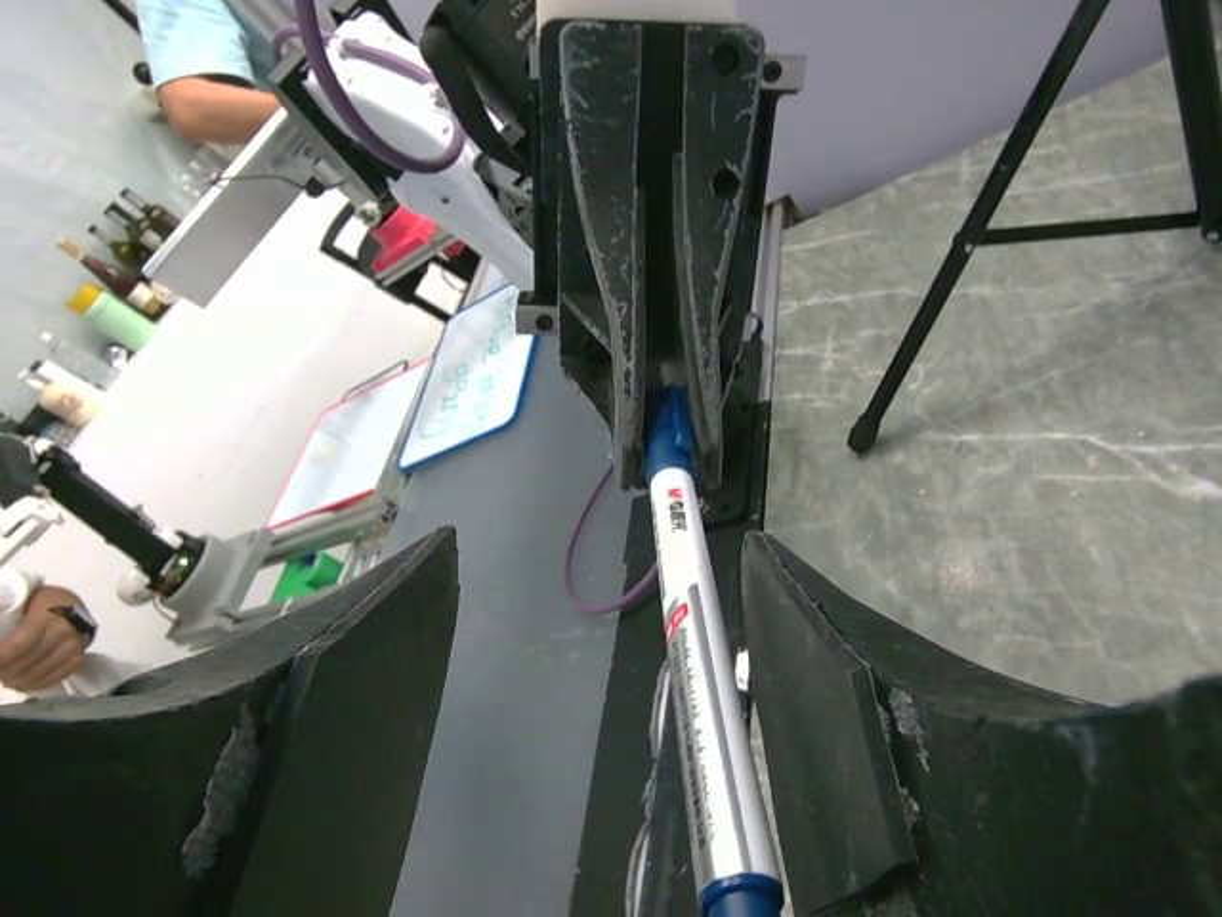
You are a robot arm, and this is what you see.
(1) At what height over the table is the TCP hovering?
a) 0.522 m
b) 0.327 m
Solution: b)
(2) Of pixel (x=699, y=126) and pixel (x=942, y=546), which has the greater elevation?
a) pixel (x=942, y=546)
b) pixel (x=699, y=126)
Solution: b)
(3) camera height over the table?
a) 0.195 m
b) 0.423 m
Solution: b)
